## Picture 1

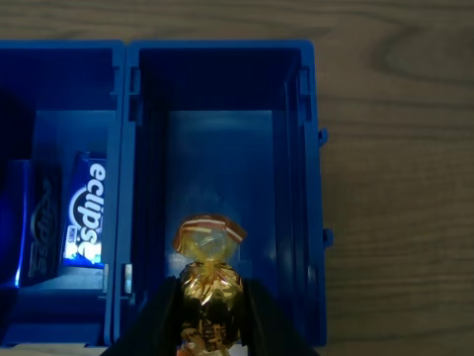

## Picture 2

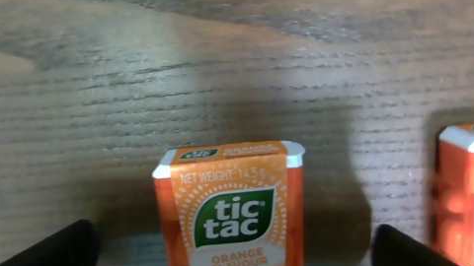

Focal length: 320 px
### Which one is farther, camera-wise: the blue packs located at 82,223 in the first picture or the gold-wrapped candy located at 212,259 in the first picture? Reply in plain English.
Measured from the camera, the farther of the blue packs located at 82,223 in the first picture and the gold-wrapped candy located at 212,259 in the first picture is the blue packs.

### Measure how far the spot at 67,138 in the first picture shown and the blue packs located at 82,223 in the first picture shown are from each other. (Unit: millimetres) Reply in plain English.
Going straight from the spot at 67,138 in the first picture shown to the blue packs located at 82,223 in the first picture shown covers 72mm.

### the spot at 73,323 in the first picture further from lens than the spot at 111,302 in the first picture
Yes

